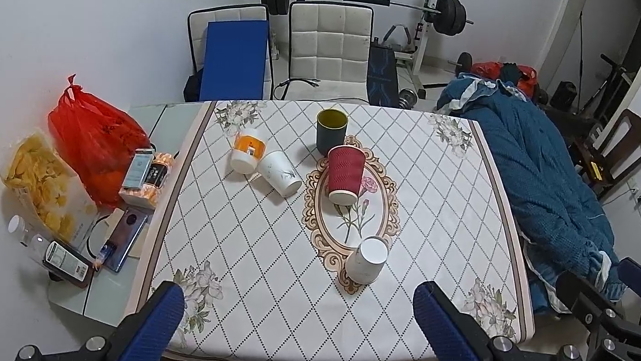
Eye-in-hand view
### How far should the jaws open to grab the dark green cup at (332,120)? Reply in plain English.
Best guess: 0.067 m.

### Tell me: the blue quilt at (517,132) or the snack bag at (54,189), which is nearer the camera? Reply in plain English.
Going with the snack bag.

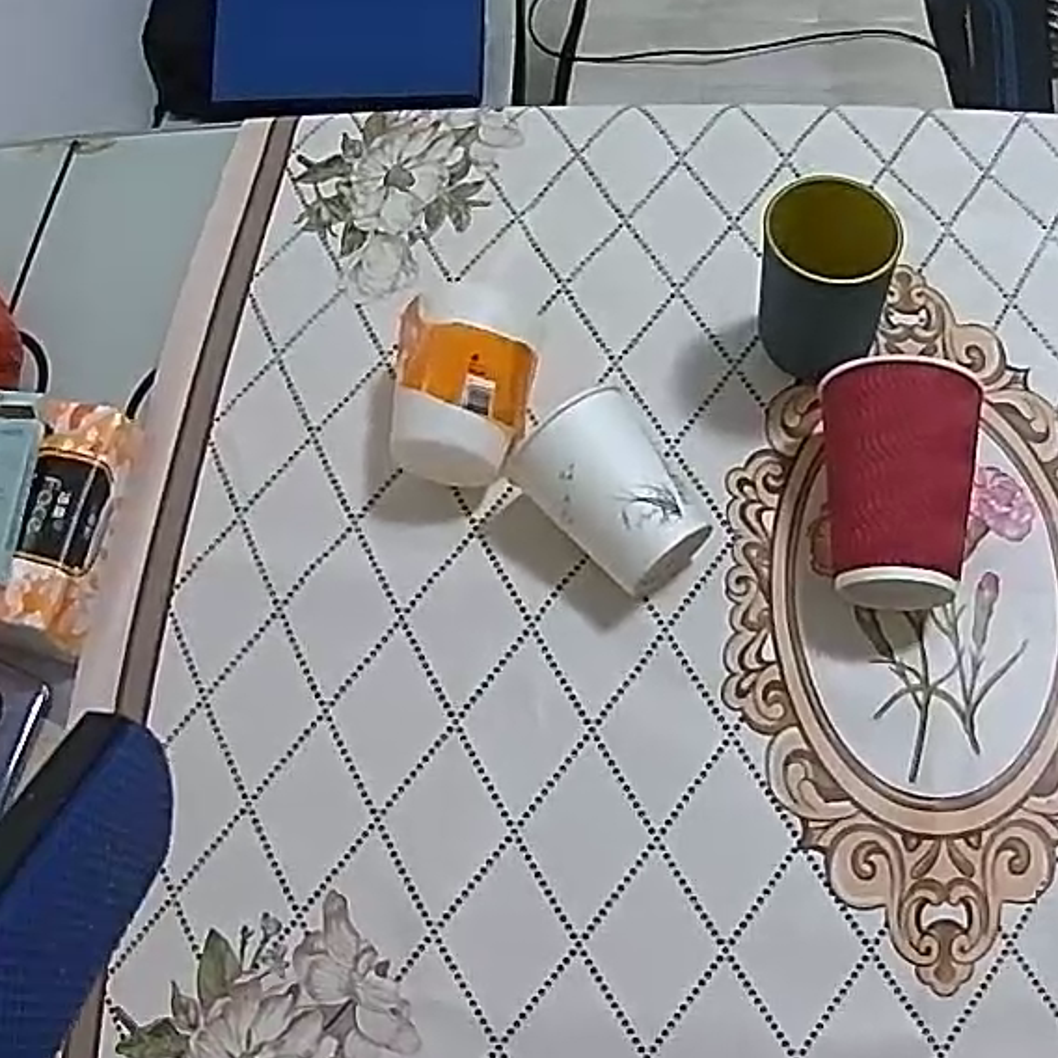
### How far should the jaws open to grab the dark cup at (833,243)? Reply in plain English.
Best guess: 0.068 m.

